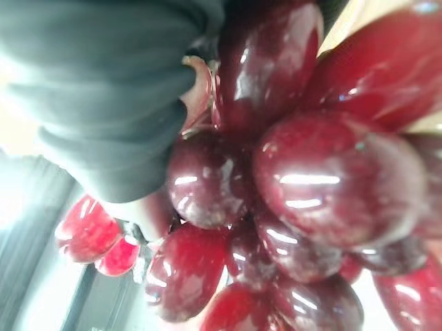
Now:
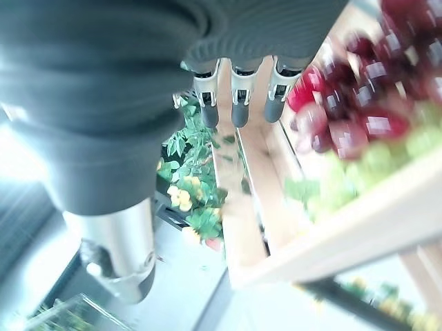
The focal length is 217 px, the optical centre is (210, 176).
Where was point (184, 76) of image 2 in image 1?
on the gripper
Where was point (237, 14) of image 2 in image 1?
moved
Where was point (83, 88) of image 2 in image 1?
moved
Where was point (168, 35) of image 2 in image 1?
on the gripper
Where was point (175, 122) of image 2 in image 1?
on the gripper
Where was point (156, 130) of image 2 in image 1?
on the gripper
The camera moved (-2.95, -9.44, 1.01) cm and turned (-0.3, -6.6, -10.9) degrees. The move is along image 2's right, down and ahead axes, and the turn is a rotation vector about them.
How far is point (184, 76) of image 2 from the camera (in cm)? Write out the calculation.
In image 1: it moves with the camera, so can't triangulate
Depth by eye ≈ 6.4 cm
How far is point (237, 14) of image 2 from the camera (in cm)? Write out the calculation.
In image 1: it moved, so can't triangulate
Depth by eye ≈ 6.4 cm
